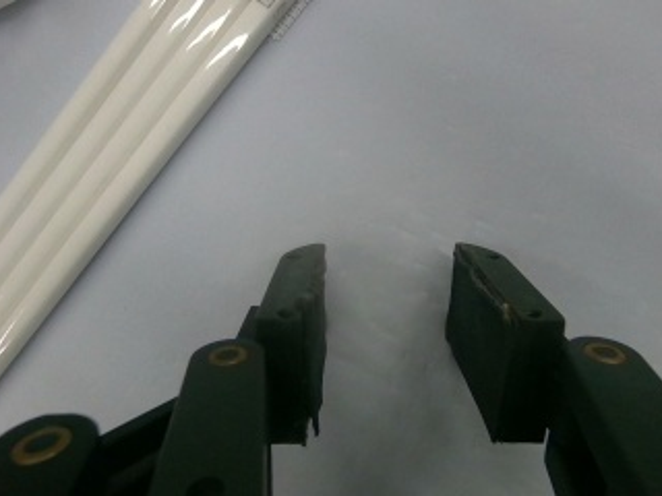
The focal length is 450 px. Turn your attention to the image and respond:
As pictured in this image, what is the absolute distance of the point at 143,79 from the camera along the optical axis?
0.371ft

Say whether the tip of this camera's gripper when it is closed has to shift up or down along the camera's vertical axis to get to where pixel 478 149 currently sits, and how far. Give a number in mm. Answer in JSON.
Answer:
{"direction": "up", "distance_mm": 32}

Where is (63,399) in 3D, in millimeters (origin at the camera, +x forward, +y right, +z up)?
(109, -64, -36)

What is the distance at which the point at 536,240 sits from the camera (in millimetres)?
110

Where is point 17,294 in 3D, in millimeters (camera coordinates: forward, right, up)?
(109, -75, -11)

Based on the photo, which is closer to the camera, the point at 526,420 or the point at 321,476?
the point at 526,420

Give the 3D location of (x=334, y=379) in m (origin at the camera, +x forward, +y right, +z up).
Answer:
(0.108, 0.001, -0.032)

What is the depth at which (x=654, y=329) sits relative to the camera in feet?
0.35

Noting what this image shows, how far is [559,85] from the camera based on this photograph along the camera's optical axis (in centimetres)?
11.5

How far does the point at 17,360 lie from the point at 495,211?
122mm

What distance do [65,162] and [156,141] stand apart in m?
0.02

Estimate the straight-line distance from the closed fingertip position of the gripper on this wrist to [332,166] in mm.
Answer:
30

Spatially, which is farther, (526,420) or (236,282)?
(236,282)

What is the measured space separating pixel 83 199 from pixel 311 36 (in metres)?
0.07

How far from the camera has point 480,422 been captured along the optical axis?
10.6cm

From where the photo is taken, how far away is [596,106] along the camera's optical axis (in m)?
0.11

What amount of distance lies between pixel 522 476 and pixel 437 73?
0.334 ft

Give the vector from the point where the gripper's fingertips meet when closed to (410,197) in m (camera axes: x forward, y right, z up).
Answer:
(0.000, 0.007, 0.019)

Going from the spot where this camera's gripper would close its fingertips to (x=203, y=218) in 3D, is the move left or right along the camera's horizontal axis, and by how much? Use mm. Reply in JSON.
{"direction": "left", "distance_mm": 44}

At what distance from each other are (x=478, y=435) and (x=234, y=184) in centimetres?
8.5

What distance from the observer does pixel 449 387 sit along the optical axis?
107mm

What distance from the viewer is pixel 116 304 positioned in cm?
11.1

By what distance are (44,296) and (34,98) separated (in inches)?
2.01

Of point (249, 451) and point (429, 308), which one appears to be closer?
point (249, 451)

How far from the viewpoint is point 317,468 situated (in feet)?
0.35
